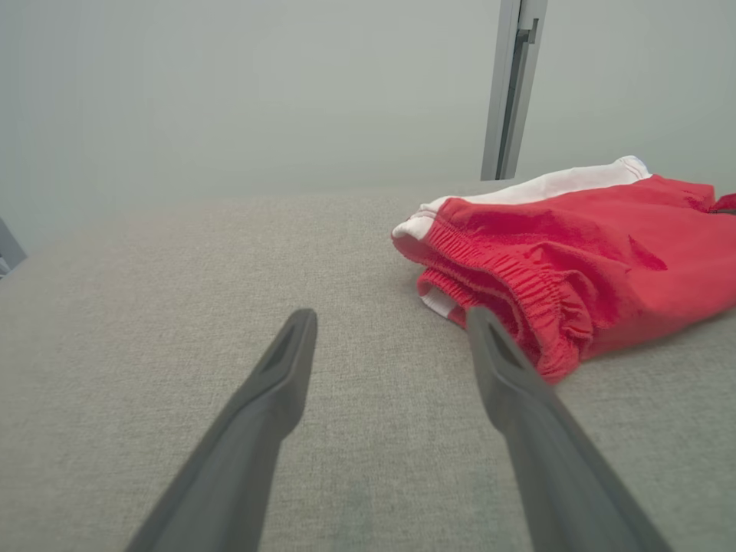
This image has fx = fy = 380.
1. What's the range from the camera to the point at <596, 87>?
24.4 inches
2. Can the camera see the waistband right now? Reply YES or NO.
YES
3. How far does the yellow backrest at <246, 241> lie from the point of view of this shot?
Not in frame
